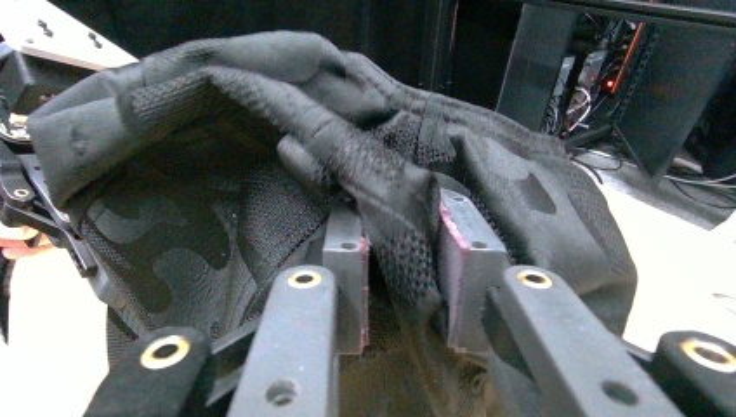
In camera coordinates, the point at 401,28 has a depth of 1.18 m.
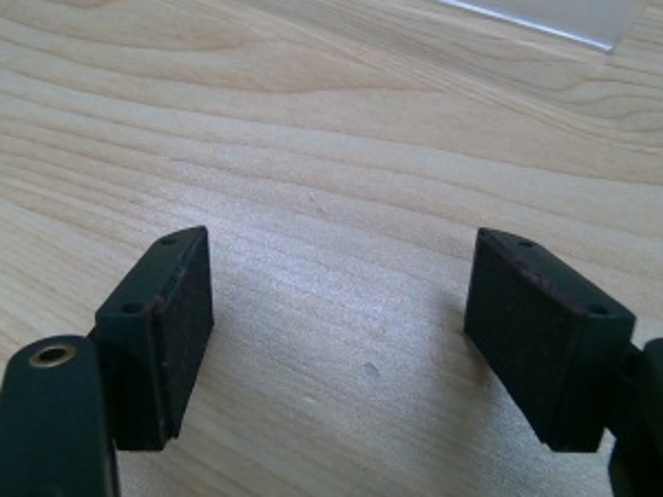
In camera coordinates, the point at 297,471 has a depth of 0.09 m.
